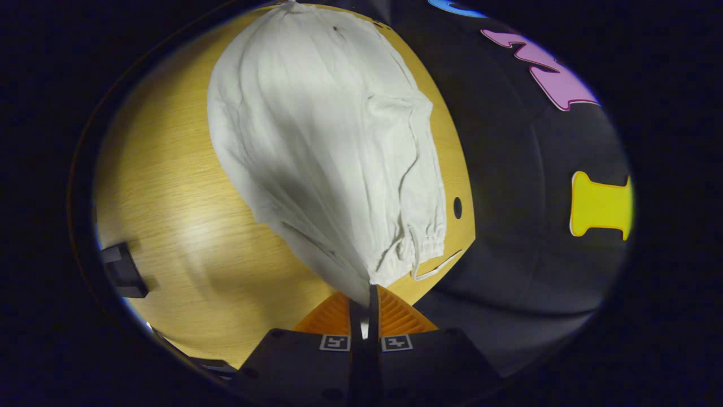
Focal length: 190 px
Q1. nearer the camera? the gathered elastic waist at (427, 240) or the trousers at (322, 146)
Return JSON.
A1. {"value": "trousers"}

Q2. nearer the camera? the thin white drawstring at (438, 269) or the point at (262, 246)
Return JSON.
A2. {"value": "point at (262, 246)"}

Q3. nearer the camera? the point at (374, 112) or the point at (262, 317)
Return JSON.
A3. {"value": "point at (262, 317)"}

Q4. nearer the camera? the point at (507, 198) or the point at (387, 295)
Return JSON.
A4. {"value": "point at (387, 295)"}

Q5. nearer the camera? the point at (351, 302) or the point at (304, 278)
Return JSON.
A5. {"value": "point at (351, 302)"}

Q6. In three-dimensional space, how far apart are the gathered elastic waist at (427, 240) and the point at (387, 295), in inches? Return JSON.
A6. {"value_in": 6.5}

